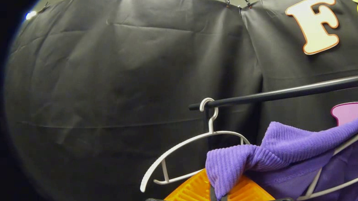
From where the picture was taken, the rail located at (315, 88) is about 133 mm away.
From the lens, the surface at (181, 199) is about 79 mm away.
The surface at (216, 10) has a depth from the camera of 622 mm.
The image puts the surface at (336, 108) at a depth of 286 mm.
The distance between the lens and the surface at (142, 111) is 405 mm.
